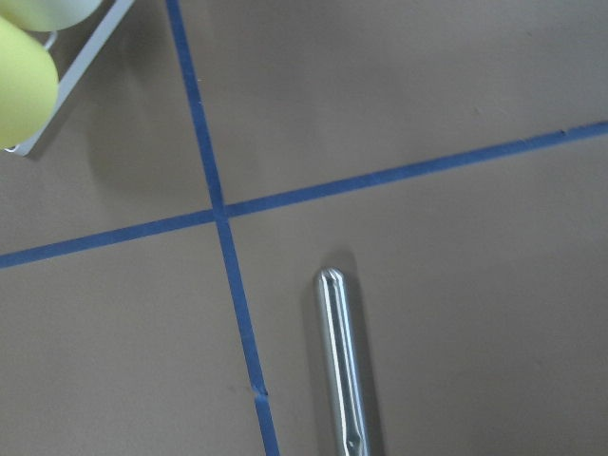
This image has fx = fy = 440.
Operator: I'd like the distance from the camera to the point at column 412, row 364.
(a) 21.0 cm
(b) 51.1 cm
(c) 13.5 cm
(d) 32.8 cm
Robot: d
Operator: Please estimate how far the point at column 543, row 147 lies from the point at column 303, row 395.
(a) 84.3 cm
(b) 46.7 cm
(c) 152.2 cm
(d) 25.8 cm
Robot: d
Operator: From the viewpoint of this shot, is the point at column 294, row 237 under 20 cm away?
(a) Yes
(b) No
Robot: b
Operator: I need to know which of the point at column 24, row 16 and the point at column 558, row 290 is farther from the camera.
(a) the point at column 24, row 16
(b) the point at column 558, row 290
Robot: b
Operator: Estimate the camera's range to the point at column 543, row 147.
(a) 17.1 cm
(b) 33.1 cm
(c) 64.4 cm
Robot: b
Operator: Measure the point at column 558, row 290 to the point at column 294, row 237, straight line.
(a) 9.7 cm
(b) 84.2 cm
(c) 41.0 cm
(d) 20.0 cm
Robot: d
